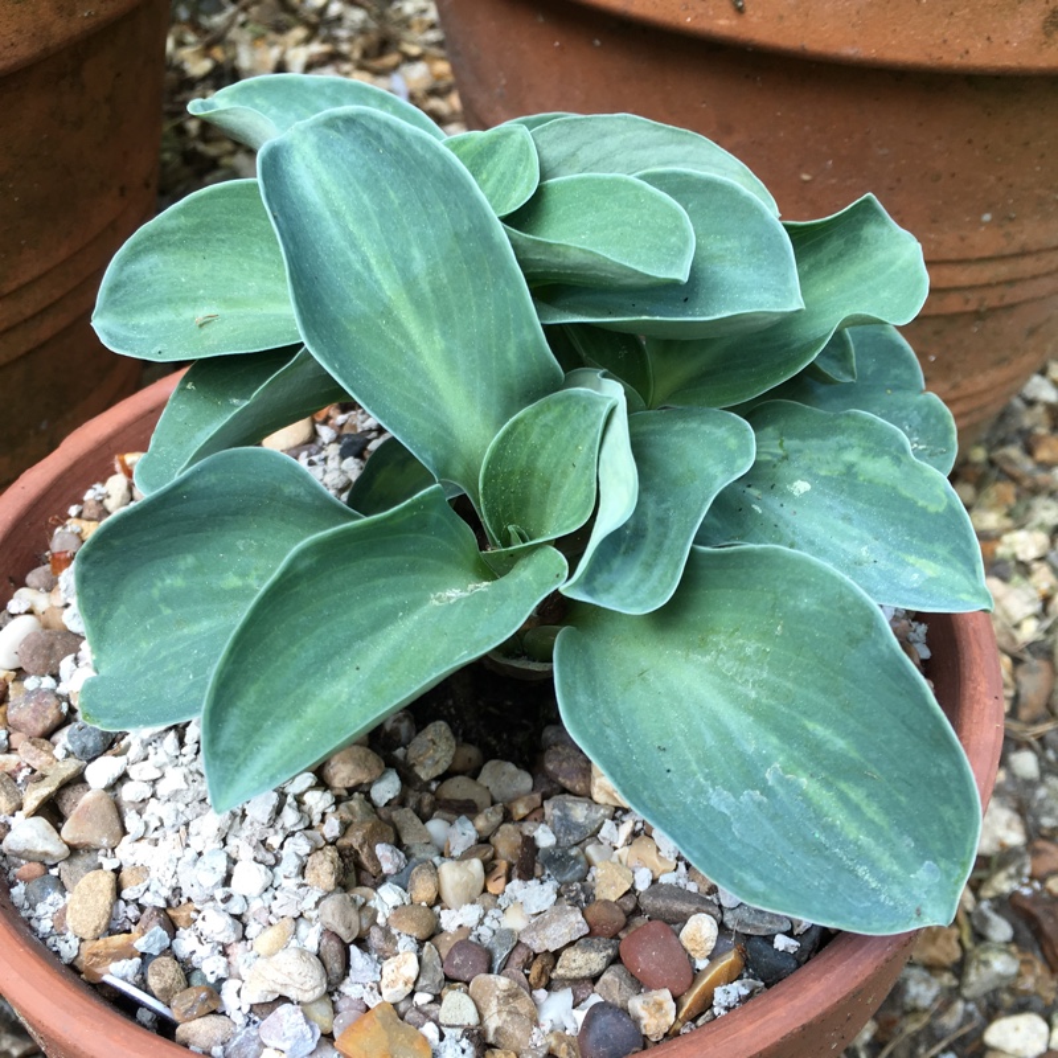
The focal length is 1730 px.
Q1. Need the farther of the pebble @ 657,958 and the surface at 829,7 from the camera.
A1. the surface at 829,7

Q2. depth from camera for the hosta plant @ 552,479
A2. approximately 321 millimetres

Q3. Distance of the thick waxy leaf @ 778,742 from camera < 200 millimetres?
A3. no

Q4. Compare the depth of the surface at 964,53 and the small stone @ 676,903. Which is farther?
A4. the surface at 964,53

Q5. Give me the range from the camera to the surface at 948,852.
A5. approximately 296 millimetres

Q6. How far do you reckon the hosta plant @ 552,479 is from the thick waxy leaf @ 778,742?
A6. approximately 64 millimetres

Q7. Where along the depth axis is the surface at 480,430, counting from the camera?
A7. approximately 332 millimetres

